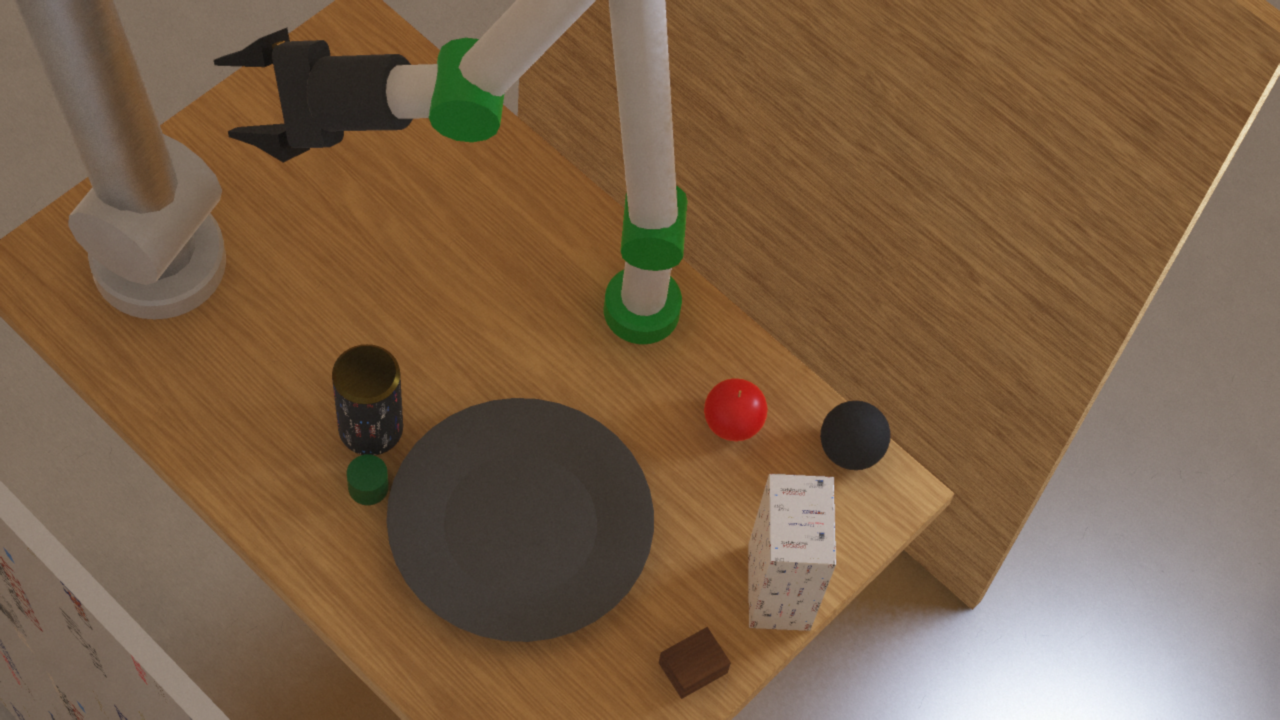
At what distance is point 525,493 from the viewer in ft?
6.928

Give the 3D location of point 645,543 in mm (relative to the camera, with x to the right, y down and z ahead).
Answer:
(5, 182, 2077)

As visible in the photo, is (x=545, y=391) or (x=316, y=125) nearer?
(x=316, y=125)

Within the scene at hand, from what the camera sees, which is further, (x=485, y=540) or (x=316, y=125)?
(x=485, y=540)

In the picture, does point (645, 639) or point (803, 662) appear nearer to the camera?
point (645, 639)

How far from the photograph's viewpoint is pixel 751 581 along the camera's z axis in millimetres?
2061

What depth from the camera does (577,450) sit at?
2.132 m

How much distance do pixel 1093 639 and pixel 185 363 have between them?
1403 millimetres

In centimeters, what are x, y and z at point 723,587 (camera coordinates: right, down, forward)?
(8.3, 22.6, 208.2)

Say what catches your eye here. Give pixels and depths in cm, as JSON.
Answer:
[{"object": "ball", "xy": [855, 435], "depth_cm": 209.9}, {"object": "cylinder", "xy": [367, 479], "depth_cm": 207.4}]

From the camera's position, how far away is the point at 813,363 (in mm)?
2820

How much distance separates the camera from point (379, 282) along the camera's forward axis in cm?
222.2

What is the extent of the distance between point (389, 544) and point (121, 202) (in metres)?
0.424

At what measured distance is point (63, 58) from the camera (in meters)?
1.860

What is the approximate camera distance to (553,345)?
86.65 inches

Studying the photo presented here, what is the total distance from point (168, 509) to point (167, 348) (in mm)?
809

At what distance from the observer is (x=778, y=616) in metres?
2.035
